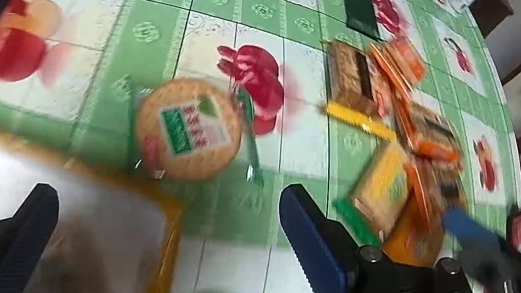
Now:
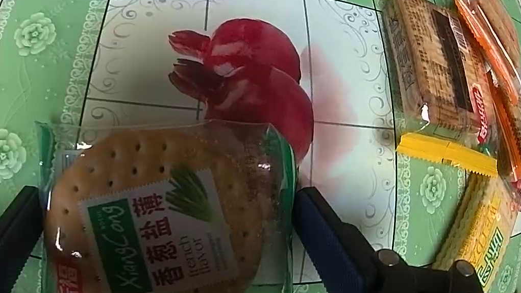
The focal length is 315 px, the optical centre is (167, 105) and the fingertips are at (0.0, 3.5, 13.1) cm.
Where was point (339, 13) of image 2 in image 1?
[302, 49]
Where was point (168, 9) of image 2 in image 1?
[216, 34]
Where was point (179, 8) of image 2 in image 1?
[222, 35]
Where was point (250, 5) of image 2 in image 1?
[255, 39]
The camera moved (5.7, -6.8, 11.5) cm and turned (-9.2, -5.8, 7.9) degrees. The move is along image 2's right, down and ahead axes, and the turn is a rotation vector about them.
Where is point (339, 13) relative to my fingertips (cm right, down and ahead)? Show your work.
Match in image 1: (302, 49)
Lens distortion: too large to triangulate
Depth ≈ 13.7 cm
Right of the camera ≈ 8.7 cm
Down from the camera ≈ -4.6 cm
Offset = (right, down, depth) − fingertips = (8.7, -4.6, 13.7) − (0.0, 3.5, 13.1) = (8.7, -8.1, 0.6) cm
Between the fingers? no
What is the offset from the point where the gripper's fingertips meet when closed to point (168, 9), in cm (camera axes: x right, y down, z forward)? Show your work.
Match in image 1: (216, 34)
Lens distortion: small
With the camera's turn undone = (216, 34) rotated by (9.2, 5.8, -7.9) degrees = (238, -33)
Parallax in x = 238 − 168 = 70 px
Pixels from centre = 238 − 167 = 71 px
Depth = (focal length × move right − pixels from centre × move ahead) / parallax = (315 × 5.7 − 71 × 11.5) / 70 = (1795.5 − 816.5) / 70 = 979 / 70 = 14.0 cm
Right of the camera = (x − centre x) × depth / focal length = (168 − 167) × 14.0 / 315 = 0.0 cm
Down from the camera = (y − centre y) × depth / focal length = (9 − 105) × 14.0 / 315 = -4.3 cm
Offset = (right, down, depth) − fingertips = (0.0, -4.3, 14.0) − (0.0, 3.5, 13.1) = (0.0, -7.8, 0.9) cm
Between the fingers? no
